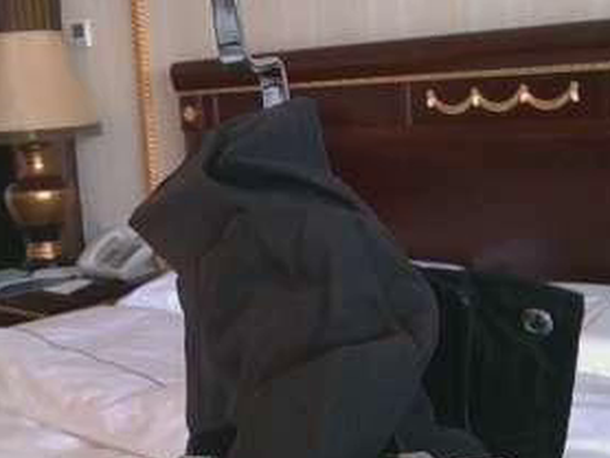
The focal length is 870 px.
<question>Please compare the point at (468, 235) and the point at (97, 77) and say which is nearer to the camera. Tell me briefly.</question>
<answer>the point at (468, 235)</answer>
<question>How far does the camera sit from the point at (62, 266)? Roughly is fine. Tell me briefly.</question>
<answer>Somewhere near 266 cm.</answer>
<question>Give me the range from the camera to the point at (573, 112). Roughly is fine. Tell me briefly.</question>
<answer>183 cm.</answer>
